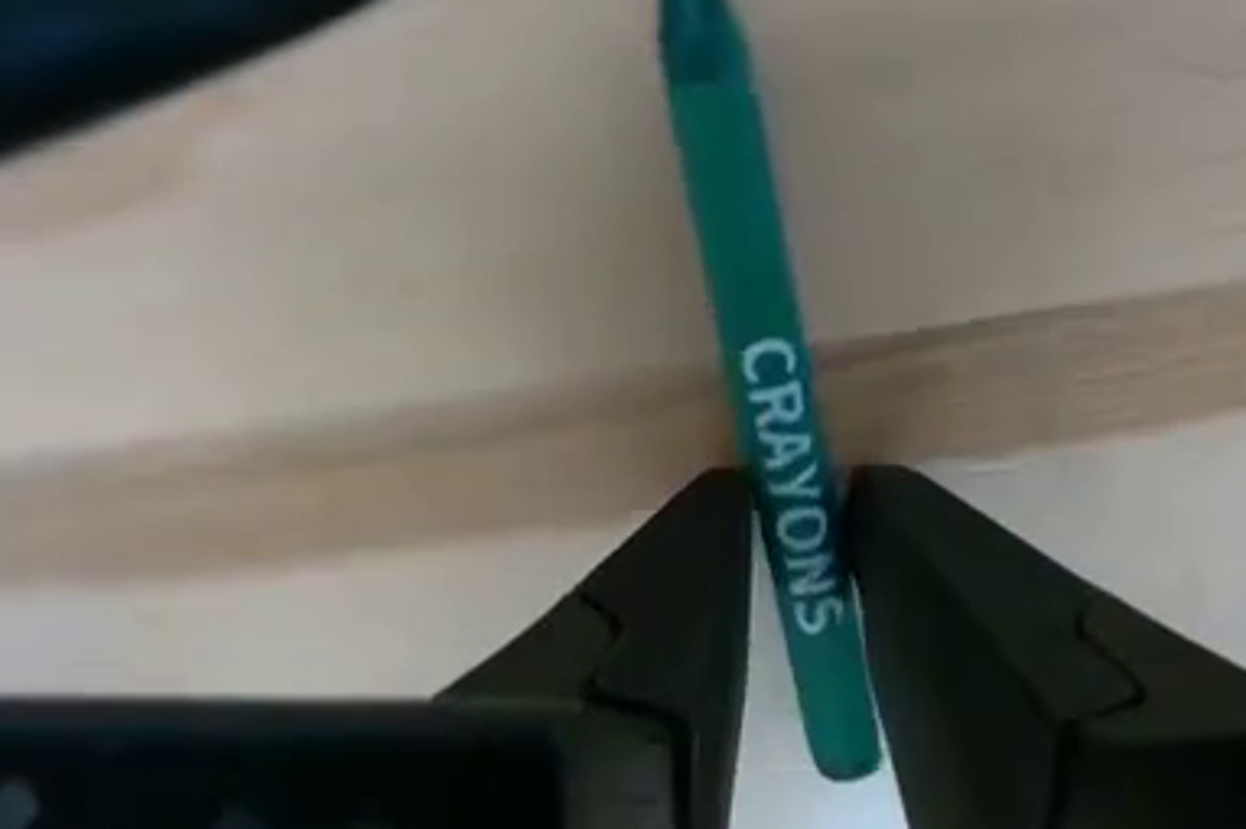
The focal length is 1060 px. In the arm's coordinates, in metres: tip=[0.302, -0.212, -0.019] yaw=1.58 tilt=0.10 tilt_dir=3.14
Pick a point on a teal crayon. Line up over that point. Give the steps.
Teal crayon: at (720, 125)
Going straight down, the gripper lands at: (813, 509)
Error right in the picture ≈ -0.010 m
Error up in the picture ≈ 0.040 m
Picture right, in the arm's axes = (cos(yaw), sin(yaw)) = (cos(1.58), sin(1.58)) = (-0.009, 1.000)
Picture up, in the arm's axes = (-sin(yaw), cos(yaw)) = (-1.000, -0.009)
Move = error right · picture right + error up · picture up = -0.010 · (-0.009, 1.000) + 0.040 · (-1.000, -0.009) = (-0.040, -0.010) m
Target = tip + move = (0.302, -0.212) + (-0.040, -0.010) = (0.262, -0.222) m
Distance to move = √((-0.040)² + (-0.010)²) = 0.041 m
Already lined up (within 0.02 m)? 0.041 ≥ 0.02, so no
